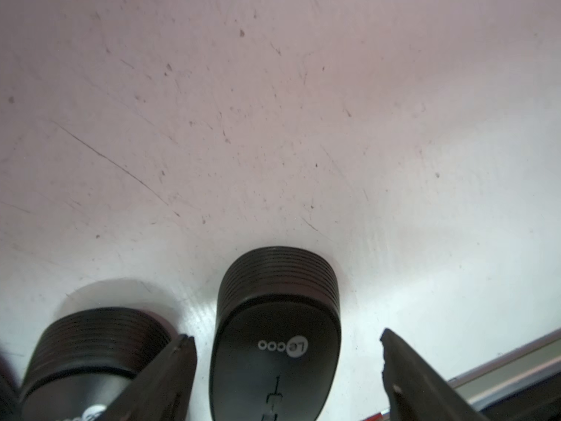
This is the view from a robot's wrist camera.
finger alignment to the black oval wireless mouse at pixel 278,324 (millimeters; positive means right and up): -3, +1
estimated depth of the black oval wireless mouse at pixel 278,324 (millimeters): 104
